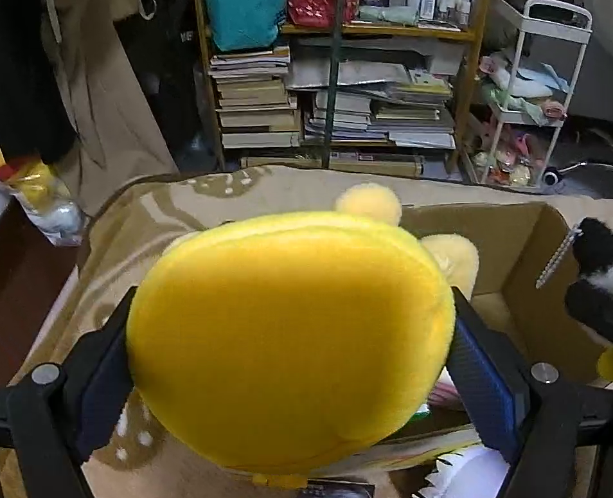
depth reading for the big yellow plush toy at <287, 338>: 8.7 centimetres
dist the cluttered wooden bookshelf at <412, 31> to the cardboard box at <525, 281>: 74.0 centimetres
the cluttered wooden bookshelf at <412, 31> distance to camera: 80.2 centimetres
